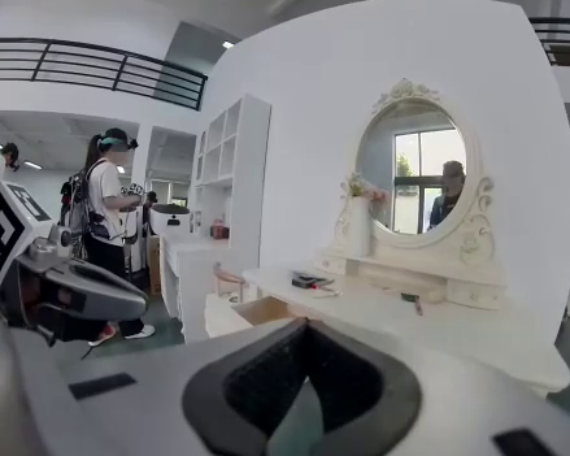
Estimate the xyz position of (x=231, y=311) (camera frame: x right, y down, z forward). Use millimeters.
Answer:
(-154, 234, 532)

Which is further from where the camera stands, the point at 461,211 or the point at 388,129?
the point at 388,129

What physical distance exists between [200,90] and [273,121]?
2928 millimetres

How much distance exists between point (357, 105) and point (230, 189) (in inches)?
57.87

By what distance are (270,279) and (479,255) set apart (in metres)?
0.752

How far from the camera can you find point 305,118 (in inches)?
45.32

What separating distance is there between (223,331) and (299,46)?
6.215 ft

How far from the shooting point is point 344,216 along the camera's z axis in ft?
2.973

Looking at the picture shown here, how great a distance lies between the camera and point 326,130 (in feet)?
3.337

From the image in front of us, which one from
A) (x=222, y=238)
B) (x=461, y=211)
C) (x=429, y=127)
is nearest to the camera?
(x=461, y=211)

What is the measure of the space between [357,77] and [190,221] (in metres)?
2.542

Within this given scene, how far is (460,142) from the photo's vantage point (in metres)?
0.524

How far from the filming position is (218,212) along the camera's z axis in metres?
1.999

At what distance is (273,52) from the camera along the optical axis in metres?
1.522

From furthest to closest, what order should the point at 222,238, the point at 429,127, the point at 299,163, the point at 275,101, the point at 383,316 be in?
the point at 222,238
the point at 275,101
the point at 299,163
the point at 429,127
the point at 383,316

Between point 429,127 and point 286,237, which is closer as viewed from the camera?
point 429,127

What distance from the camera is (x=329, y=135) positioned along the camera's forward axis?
3.291 ft

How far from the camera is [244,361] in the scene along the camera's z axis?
6.8cm

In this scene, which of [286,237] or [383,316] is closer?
[383,316]

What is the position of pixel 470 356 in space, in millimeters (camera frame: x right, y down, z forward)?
(336, 245, 230)

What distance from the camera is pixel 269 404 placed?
7.4 cm

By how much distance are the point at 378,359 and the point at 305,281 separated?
0.606 metres

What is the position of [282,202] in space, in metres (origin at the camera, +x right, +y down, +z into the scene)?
(-0.020, -0.175, 1.320)
